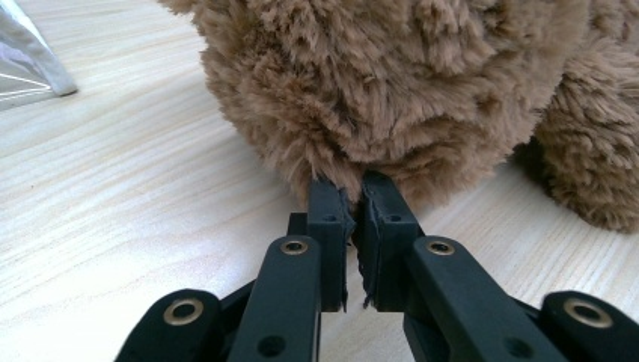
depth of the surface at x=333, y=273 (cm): 7.7
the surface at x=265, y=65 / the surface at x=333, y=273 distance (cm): 5.7
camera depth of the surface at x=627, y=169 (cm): 13.4
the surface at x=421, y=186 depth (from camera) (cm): 10.6
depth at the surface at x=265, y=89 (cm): 9.1
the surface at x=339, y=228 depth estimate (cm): 7.7
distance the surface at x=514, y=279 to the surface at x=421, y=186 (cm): 6.7
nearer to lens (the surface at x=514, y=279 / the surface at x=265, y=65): surface at x=265, y=65
